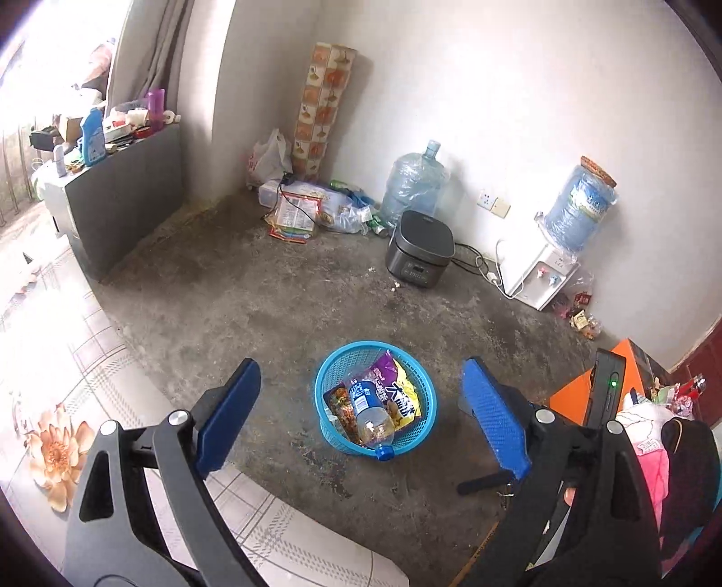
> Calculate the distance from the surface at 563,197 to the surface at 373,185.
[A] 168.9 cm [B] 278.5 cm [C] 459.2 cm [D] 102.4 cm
[D] 102.4 cm
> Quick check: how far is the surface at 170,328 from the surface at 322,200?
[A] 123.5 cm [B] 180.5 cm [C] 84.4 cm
[C] 84.4 cm
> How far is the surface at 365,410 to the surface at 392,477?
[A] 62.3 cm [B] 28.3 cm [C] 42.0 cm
[B] 28.3 cm
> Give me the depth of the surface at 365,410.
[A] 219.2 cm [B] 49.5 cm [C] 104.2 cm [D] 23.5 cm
[B] 49.5 cm
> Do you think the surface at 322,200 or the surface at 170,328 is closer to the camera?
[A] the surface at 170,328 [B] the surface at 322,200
[A] the surface at 170,328
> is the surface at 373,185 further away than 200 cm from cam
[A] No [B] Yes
[A] No
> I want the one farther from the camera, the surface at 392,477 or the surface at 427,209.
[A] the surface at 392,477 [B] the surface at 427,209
[B] the surface at 427,209
